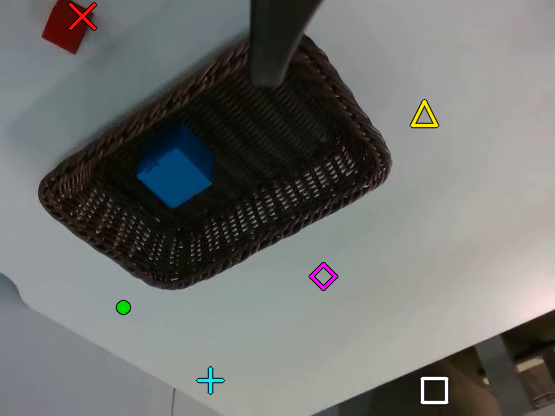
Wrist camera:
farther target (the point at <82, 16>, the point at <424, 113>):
the point at <424, 113>
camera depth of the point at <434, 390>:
172 centimetres
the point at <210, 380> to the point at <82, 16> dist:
59 centimetres
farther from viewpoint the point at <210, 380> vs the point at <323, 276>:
the point at <210, 380>
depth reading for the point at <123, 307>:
71 centimetres
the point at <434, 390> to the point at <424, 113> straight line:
143 centimetres
